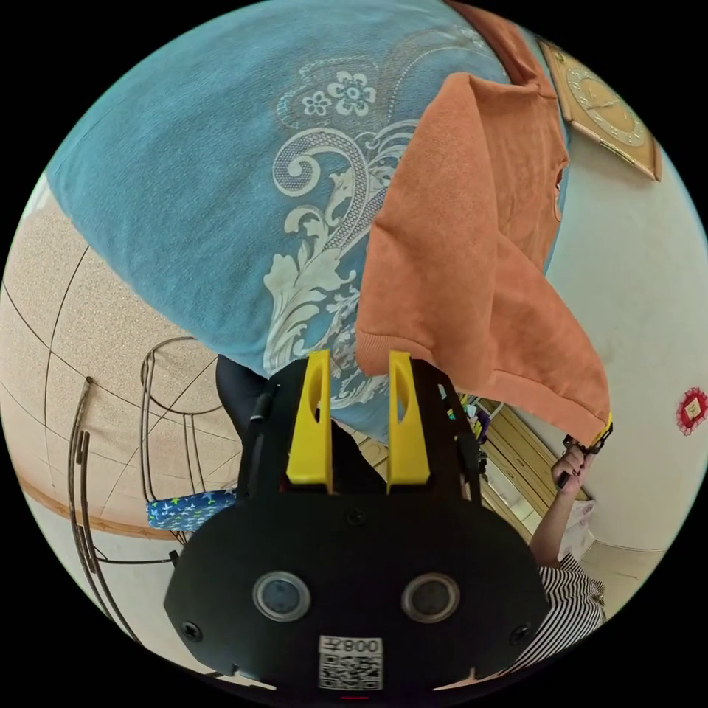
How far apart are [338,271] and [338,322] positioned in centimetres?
5.7

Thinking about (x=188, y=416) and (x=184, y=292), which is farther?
(x=188, y=416)

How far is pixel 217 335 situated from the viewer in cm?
15.8

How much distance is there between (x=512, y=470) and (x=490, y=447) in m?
0.324

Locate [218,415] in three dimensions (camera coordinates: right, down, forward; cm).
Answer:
(-81.5, 32.9, 104.8)

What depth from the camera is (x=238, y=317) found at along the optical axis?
0.155 meters

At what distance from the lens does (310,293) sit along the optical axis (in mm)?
182

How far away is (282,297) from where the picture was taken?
0.549 ft

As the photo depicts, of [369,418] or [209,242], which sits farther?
[369,418]

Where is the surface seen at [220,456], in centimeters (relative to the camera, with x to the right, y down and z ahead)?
(-105.5, 74.4, 130.4)

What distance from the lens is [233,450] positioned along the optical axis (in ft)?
4.445

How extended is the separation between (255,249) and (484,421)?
99.9 centimetres

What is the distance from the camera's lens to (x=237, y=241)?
11.7 centimetres

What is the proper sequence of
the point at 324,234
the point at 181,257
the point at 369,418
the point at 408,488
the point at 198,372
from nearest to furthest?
the point at 408,488, the point at 181,257, the point at 324,234, the point at 369,418, the point at 198,372

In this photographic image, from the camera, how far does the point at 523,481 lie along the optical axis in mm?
1334

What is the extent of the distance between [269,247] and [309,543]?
17.0 cm

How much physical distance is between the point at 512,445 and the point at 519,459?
0.530 feet

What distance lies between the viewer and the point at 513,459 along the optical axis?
1467mm

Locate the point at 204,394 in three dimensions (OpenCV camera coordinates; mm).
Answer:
(-784, 181, 898)

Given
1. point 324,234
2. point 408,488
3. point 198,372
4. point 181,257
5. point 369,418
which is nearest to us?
point 408,488

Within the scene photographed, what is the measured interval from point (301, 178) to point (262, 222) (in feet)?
0.140

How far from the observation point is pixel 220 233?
106mm
